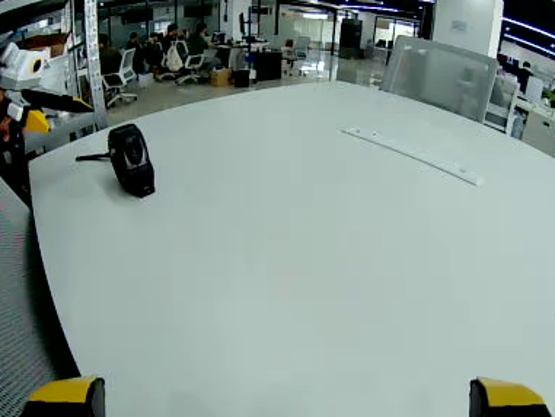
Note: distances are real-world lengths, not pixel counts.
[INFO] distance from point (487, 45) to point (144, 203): 526.1 cm.
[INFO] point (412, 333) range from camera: 22.3 cm.
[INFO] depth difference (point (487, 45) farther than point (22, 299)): 324.5 cm.
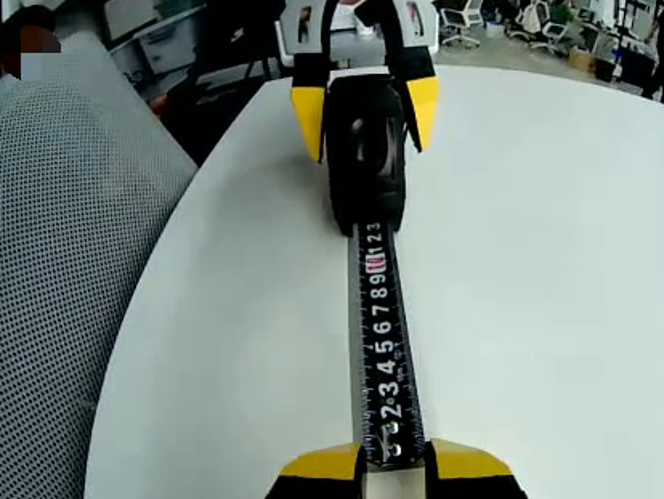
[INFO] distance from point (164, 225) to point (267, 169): 10.6 cm.
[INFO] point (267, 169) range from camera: 29.1 cm.
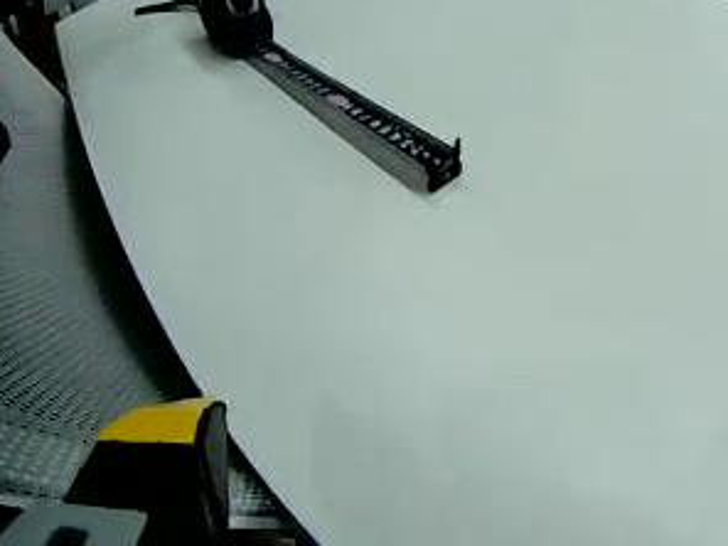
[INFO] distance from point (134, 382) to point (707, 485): 25.4 cm.
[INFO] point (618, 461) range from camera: 17.5 cm.
